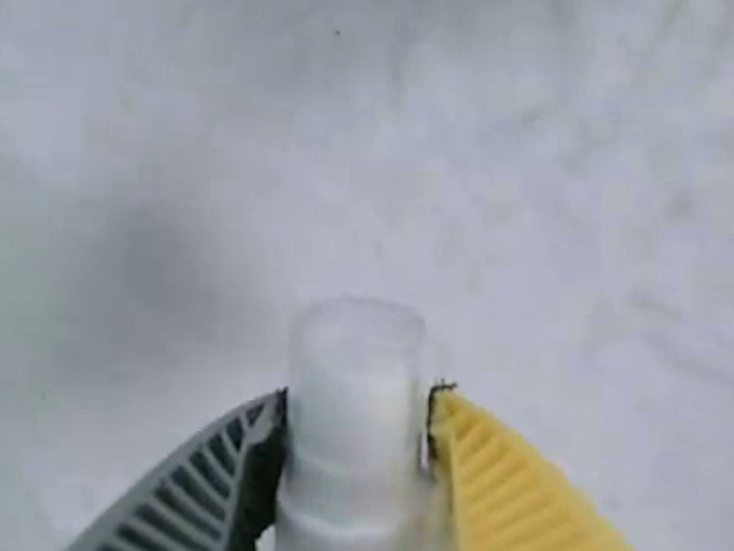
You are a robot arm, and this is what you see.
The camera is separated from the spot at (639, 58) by 19cm.
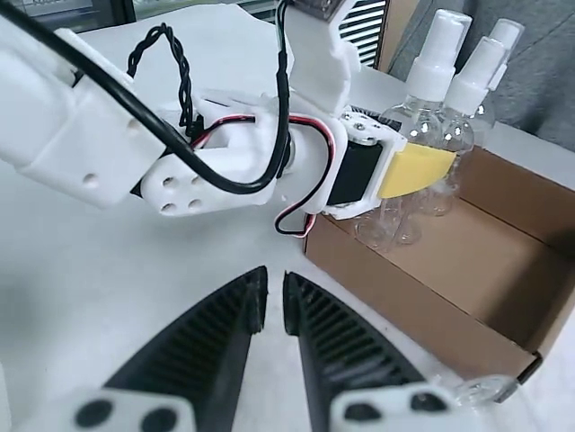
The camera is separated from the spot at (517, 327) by 29cm.
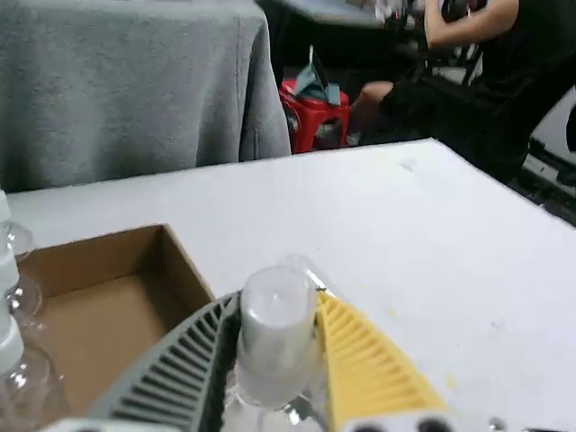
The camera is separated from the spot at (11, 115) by 42cm.
